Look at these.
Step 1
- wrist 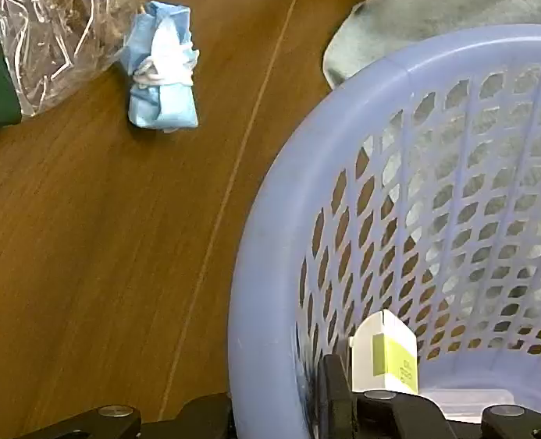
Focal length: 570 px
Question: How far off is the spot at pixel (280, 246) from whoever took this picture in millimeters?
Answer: 103

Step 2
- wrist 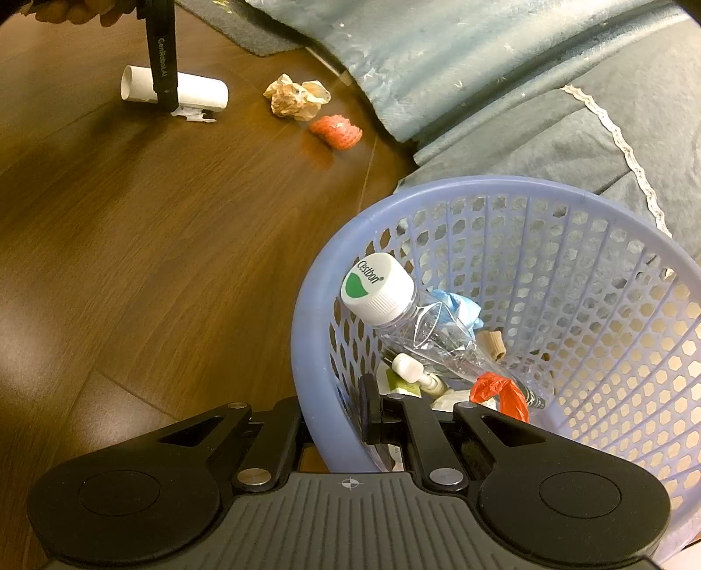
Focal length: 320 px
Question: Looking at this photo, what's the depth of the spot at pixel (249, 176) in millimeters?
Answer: 265

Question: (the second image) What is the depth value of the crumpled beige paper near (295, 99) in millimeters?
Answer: 341

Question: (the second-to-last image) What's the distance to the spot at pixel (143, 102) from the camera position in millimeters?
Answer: 257

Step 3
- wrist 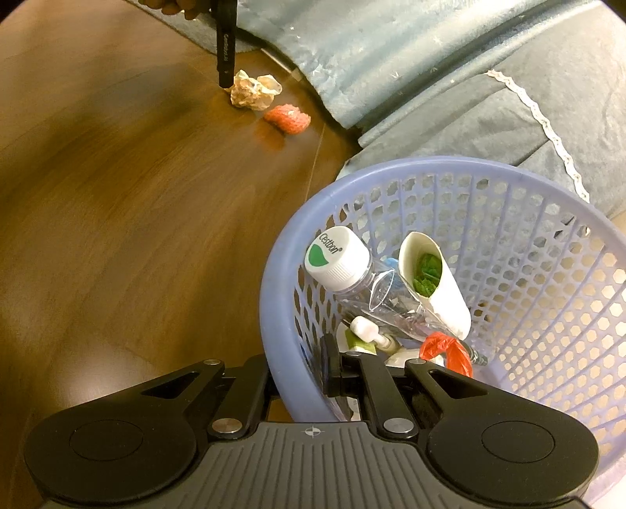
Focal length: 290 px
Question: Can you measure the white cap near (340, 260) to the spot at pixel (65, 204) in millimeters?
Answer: 180

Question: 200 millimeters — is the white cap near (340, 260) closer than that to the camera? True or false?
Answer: true

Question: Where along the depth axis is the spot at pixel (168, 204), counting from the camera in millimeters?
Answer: 206

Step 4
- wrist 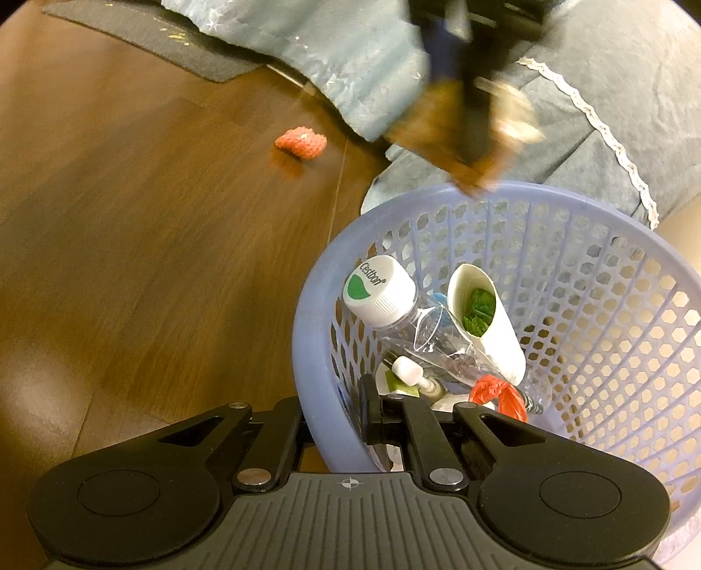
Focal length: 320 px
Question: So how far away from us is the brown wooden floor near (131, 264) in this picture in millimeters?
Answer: 191

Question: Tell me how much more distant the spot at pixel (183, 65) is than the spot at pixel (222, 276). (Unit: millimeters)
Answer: 155

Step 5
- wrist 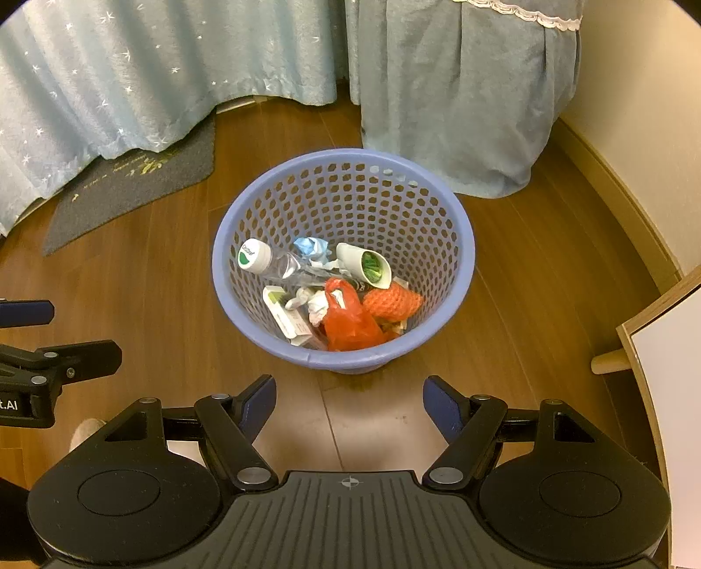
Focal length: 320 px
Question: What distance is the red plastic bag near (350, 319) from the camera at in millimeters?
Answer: 324

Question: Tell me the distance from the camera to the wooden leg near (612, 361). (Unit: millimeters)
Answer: 356

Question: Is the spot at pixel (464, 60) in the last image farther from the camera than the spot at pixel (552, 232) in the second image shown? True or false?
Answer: true

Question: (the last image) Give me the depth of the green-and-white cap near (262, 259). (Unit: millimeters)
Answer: 324

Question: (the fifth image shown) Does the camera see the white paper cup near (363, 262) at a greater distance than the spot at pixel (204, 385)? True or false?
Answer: false

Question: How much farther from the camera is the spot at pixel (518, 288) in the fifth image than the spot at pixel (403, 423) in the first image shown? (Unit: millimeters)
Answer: 395

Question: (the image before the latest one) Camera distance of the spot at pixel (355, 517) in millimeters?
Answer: 44

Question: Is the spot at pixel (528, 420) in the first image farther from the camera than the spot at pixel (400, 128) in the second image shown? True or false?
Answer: false

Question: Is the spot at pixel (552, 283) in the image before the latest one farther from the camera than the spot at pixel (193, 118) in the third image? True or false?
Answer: false

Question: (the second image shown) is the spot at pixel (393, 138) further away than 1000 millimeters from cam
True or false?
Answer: false

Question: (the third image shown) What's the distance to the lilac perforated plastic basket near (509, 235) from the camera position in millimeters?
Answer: 180

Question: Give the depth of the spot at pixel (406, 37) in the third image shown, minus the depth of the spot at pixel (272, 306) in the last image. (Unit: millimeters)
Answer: 161

